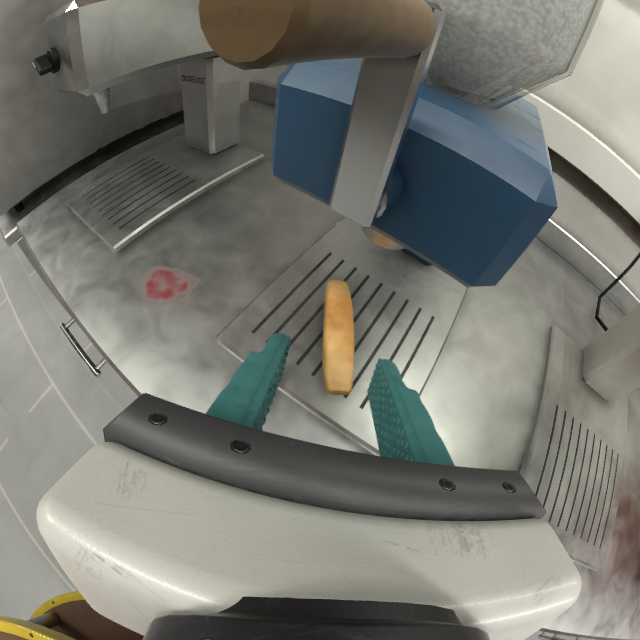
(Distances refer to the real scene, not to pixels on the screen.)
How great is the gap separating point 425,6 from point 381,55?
0.022 metres

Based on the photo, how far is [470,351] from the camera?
1.249 feet

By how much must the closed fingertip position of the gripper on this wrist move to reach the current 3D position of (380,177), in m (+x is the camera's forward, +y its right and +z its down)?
(-0.083, 0.015, -0.077)

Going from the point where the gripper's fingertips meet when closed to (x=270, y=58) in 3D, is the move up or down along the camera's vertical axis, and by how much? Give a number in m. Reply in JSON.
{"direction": "up", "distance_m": 0.063}

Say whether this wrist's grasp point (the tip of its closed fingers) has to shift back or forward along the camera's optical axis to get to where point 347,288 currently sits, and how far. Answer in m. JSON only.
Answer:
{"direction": "forward", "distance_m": 0.182}

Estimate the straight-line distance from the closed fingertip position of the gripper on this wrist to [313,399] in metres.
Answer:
0.131

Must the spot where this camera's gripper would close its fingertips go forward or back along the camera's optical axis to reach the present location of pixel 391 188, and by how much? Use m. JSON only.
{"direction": "back", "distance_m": 0.068}

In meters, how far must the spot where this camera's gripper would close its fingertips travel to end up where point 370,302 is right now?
0.209

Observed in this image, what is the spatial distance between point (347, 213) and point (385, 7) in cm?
8.8

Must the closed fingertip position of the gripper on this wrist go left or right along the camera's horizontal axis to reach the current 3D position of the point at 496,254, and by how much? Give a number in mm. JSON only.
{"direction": "right", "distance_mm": 73}

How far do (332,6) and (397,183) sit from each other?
9.8 cm

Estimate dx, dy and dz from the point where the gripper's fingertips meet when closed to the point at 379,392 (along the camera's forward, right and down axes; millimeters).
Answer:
(-28, 25, 10)

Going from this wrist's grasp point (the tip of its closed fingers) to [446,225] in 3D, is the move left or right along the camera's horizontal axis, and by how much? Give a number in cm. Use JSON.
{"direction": "right", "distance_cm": 5.1}

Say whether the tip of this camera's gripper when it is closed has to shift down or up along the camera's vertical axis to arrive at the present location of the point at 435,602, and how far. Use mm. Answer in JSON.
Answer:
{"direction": "down", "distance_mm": 18}

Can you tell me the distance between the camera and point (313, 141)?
13.6 cm

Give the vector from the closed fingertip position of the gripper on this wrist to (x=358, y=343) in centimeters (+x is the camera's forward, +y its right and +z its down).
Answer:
(16.2, 3.7, -0.1)

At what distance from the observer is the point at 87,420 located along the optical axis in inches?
38.99

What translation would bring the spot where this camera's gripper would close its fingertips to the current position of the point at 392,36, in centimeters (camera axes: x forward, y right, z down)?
(-14.1, 0.8, -8.4)

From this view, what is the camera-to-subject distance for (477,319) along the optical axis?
0.413m

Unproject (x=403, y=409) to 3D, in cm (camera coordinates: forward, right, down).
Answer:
(12.4, 3.5, 3.8)
